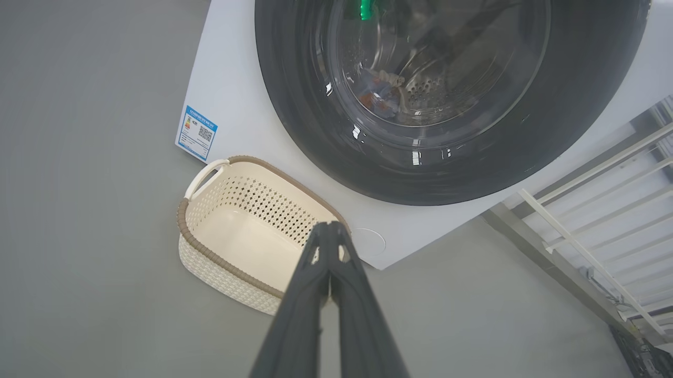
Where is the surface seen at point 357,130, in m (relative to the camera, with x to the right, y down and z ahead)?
(0.038, -0.089, 0.440)

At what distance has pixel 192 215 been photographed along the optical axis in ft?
1.396

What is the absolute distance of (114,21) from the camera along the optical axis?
0.663 m

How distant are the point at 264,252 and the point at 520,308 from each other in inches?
44.34

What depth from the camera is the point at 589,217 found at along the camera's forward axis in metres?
1.432

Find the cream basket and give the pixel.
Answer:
(211, 256)

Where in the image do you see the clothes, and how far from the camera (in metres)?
(380, 95), 0.443 metres

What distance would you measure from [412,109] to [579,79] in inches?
8.71

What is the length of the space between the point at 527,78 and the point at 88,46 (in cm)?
90.6

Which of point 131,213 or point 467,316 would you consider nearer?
point 131,213

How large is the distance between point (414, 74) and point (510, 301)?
1.082 meters

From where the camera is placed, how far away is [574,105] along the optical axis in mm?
317

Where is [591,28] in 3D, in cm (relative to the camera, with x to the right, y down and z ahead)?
(29.5, -17.9, 27.4)

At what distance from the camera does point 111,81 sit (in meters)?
0.570

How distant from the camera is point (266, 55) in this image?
0.368 metres

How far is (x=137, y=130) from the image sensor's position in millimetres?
541

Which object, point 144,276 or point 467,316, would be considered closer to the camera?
point 144,276

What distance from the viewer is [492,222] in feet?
4.672

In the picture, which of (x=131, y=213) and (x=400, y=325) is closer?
(x=131, y=213)

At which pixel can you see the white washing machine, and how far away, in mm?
(231, 105), 464 mm
